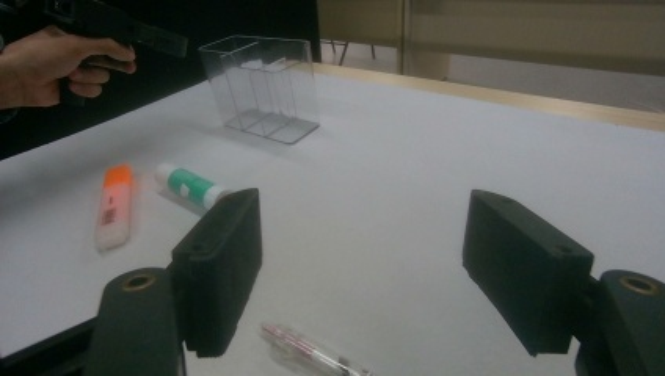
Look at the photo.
Figure out whether the spot at pixel column 380, row 163 or the spot at pixel column 645, row 49 is nearer the camera. Answer in a sentence.
=> That would be the spot at pixel column 380, row 163.
how far away is the spot at pixel column 261, row 188 from the camera in this shot
Tell me briefly.
=> Looks like 0.334 metres.
What's the depth of the spot at pixel column 650, row 227 in this frame? Tell me briefly.
=> Depth: 0.247 metres.
camera to the spot at pixel column 516, row 196 longer than camera to the spot at pixel column 452, row 36?
=> no
Please tell me the depth of the spot at pixel column 631, row 54 as seen from the camera. Answer in a sentence.
=> It's 1.273 metres away.
